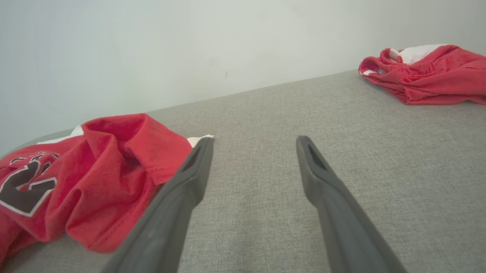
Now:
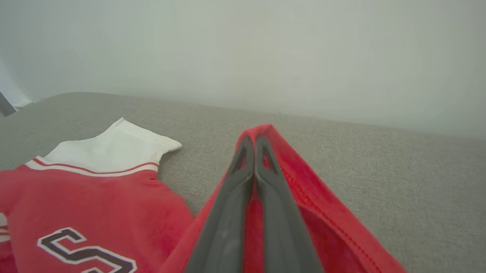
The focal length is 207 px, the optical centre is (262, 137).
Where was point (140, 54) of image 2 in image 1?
[90, 84]
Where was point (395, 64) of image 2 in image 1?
[289, 45]
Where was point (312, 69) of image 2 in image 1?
[234, 63]
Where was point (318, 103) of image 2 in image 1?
[247, 88]
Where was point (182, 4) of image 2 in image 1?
[119, 35]
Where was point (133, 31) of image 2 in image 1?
[80, 66]
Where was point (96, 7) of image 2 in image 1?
[42, 53]
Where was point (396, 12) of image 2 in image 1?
[275, 9]
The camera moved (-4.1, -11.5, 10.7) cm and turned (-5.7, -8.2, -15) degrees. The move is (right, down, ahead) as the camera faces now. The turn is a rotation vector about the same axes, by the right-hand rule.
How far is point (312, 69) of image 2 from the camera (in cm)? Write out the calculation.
Same point in image 1: (234, 63)
Lens distortion: small
With the camera's turn undone = (234, 63) rotated by (5.7, 8.2, 15) degrees = (287, 38)
Parallax in y = 38 - 69 = -31 px
Pixels from centre = 38 - 137 = -99 px
Depth = (focal length * move down - pixels from centre * move ahead) / parallax = (207 * (-11.5) - (-99) * 10.7) / (-31) = (-2380.5 - (-1059.3)) / (-31) = -1321.2 / (-31) = 42.6 cm
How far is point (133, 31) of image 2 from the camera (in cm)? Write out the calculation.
Same point in image 1: (80, 66)
Lens distortion: too large to triangulate
Depth by eye ~ 49.6 cm
